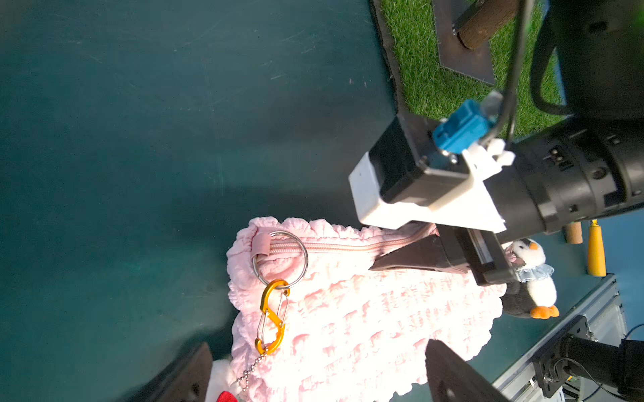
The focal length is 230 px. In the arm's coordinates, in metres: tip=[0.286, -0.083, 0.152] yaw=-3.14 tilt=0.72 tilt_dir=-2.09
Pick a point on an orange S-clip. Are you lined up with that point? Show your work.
Orange S-clip: pixel (273, 317)
Spot straight below the gripper: (276, 302)
Error right in the picture ~ -0.003 m
Error up in the picture ~ -0.008 m
Picture right, in the arm's axes = (cos(yaw), sin(yaw)) = (cos(-3.14), sin(-3.14)) = (-1.000, -0.002)
Picture up, in the arm's axes = (-sin(yaw), cos(yaw)) = (0.002, -1.000)
Move = error right * picture right + error up * picture up = -0.003 * (-1.000, -0.002) + (-0.008) * (0.002, -1.000) = (0.003, 0.008) m
Target = tip + move = (0.286, -0.083) + (0.003, 0.008) = (0.289, -0.075) m
Distance to move = sqrt(0.003**2 + 0.008**2) = 0.009 m
Lined up (within 0.02 m)? 0.009 < 0.02, so yes
